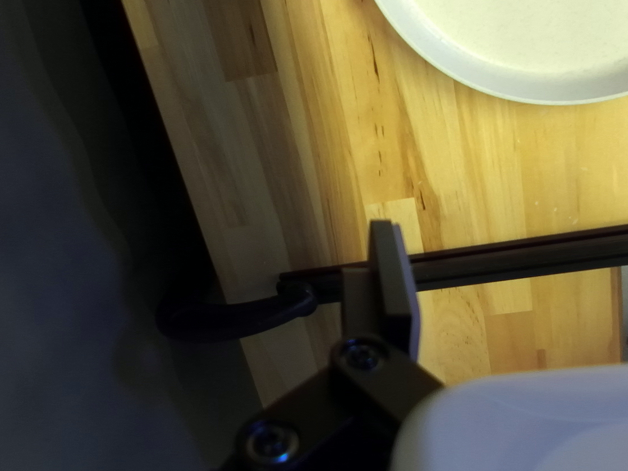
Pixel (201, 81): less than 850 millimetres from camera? yes
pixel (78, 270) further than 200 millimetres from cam yes
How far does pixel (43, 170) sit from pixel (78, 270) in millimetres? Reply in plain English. Somewhere around 76 millimetres.
